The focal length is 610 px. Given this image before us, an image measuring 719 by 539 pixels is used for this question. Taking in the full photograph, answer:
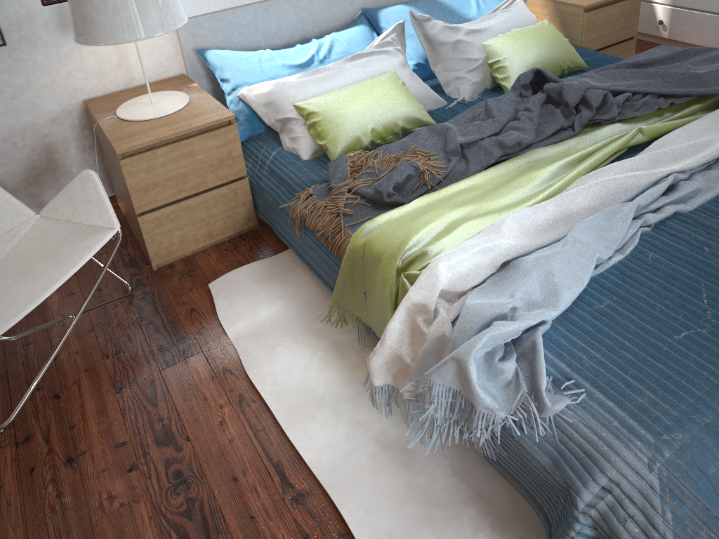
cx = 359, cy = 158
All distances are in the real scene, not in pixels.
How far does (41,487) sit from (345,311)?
2.95 ft

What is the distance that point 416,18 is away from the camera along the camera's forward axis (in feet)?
9.07

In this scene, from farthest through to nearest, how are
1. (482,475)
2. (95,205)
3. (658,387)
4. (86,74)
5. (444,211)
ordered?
(86,74), (95,205), (444,211), (482,475), (658,387)

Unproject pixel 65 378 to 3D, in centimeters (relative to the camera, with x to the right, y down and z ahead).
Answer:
(-89, 67, 186)

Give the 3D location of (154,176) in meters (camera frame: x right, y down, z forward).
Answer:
(-0.72, 0.06, 2.15)

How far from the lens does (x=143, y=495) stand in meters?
1.50

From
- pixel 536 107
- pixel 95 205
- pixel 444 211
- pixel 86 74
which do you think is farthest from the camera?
pixel 86 74

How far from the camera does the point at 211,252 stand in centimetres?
237

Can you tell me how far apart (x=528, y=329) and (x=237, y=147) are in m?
1.28

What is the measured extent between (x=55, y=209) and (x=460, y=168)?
138 centimetres

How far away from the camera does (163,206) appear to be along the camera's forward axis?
7.30 ft

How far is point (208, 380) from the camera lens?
1.80m

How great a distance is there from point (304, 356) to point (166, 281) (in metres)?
0.70

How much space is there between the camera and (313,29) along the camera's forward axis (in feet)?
9.67

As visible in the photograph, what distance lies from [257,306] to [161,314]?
0.34m

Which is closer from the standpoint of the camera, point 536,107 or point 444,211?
point 444,211

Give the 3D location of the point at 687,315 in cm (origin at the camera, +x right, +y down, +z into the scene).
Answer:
(77, 37, 144)

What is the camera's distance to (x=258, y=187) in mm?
2370

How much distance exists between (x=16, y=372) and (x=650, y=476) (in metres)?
1.78

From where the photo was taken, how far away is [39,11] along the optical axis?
235 centimetres

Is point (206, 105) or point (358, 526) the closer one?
point (358, 526)

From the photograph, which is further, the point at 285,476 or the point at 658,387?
the point at 285,476

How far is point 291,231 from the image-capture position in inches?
85.2
